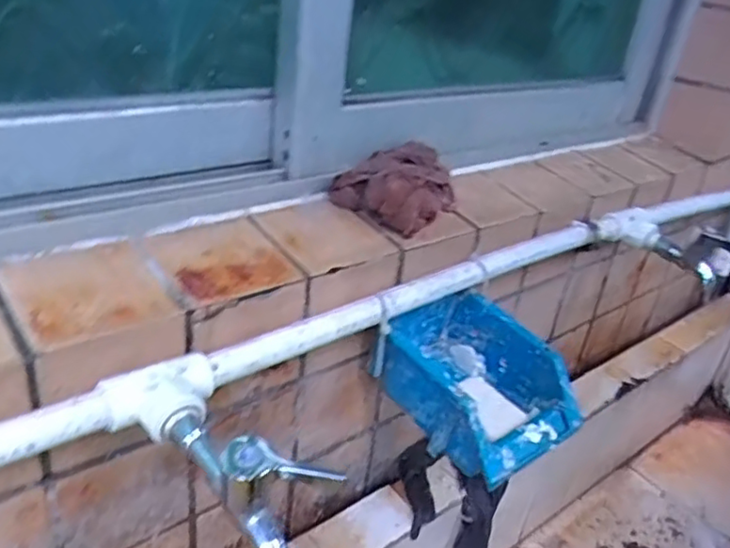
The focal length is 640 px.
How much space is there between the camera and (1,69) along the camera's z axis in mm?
463

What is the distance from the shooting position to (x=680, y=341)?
1044 millimetres

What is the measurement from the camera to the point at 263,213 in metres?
0.58

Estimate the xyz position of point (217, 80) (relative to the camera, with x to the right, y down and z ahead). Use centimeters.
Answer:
(-12.9, -17.0, 56.3)

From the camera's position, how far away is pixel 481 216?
0.68 metres

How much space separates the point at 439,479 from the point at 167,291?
38.8 cm

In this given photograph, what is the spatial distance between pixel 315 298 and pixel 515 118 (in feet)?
1.32

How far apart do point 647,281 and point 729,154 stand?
0.26 meters

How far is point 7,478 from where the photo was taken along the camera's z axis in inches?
16.50

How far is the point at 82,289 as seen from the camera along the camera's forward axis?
45.3cm

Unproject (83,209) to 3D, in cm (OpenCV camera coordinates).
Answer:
(-22.1, -5.1, 50.3)

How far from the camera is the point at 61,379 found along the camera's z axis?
41.4 cm

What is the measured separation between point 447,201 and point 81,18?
0.36 m

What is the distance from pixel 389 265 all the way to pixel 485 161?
284 millimetres

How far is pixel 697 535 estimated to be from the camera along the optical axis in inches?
37.22

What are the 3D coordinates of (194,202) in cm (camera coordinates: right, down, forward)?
(-15.1, -6.3, 56.7)

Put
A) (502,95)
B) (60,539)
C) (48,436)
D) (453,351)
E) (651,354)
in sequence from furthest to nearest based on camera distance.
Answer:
(651,354)
(502,95)
(453,351)
(60,539)
(48,436)

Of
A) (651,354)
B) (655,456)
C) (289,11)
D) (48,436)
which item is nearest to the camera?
(48,436)

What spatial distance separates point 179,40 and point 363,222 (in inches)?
8.85

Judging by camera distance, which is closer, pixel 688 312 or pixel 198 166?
pixel 198 166

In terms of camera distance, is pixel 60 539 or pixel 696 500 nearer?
pixel 60 539

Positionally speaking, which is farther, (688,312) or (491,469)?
(688,312)

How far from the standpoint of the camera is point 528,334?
60.6 cm
